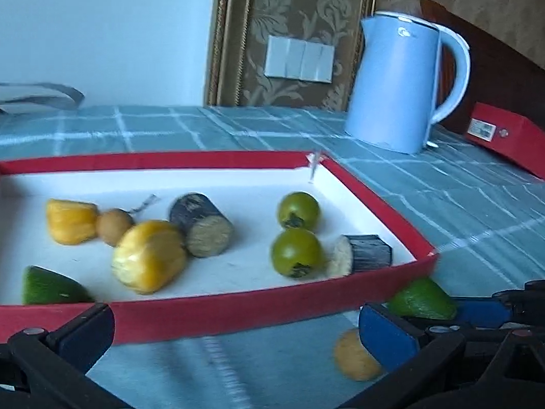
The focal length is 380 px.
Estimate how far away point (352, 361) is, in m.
0.17
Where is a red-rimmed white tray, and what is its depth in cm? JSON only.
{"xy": [248, 187], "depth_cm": 36.5}
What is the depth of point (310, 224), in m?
0.29
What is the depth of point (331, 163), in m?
0.37
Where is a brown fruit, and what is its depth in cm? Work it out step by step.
Position in the image: (115, 222)
Edge pixels: (100, 239), (124, 210)
Size in the image = √((124 − 100)² + (239 − 210)²) = 38 px
Real size ≈ 2.5 cm
Distance from the camera = focal length × real size / size in the image = 380 × 2.5 / 38 = 25.0 cm
